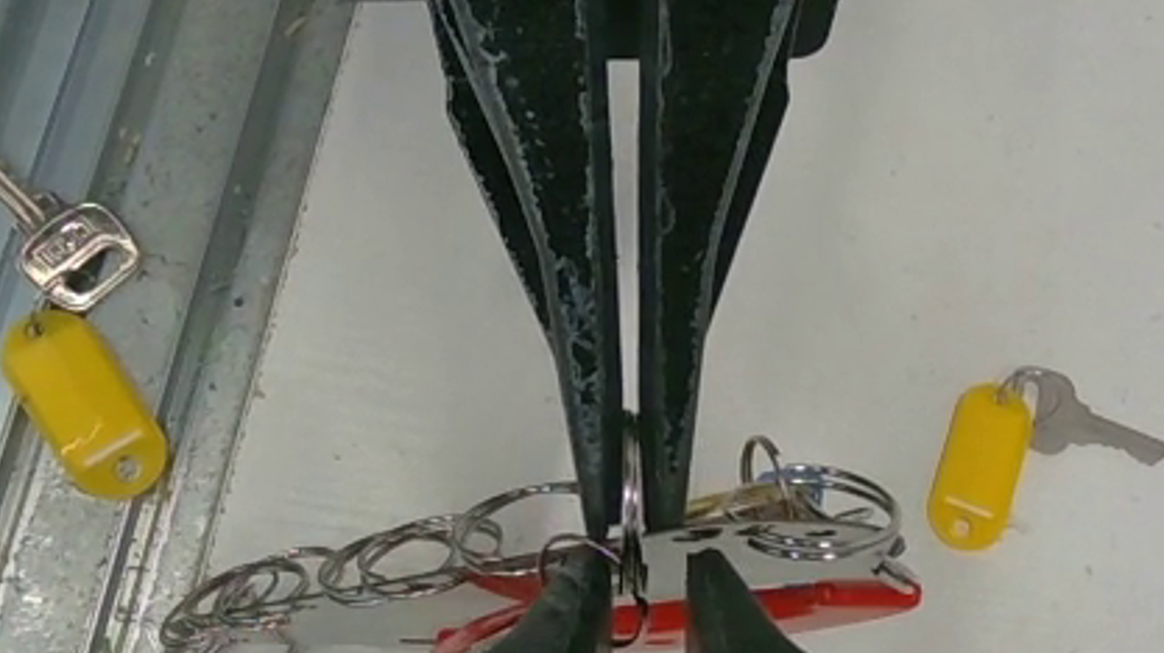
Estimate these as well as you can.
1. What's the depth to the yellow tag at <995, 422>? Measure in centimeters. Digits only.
30.0
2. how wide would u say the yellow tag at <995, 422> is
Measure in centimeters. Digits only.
2.2
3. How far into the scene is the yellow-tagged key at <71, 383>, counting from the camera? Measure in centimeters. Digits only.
24.8
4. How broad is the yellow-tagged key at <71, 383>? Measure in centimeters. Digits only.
2.2
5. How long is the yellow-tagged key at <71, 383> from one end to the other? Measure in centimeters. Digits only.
4.8
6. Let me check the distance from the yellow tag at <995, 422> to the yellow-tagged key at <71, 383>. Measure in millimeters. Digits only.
234
